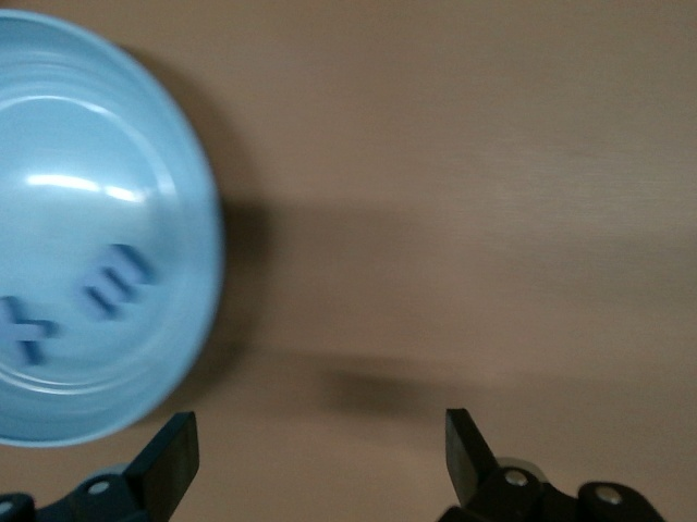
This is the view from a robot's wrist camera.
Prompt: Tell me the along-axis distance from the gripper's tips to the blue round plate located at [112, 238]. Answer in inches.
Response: 2.3

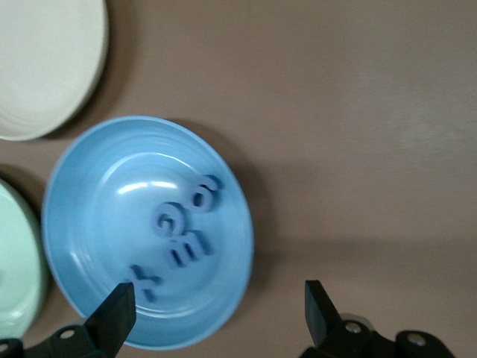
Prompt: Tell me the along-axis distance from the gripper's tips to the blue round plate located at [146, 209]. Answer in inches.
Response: 4.0

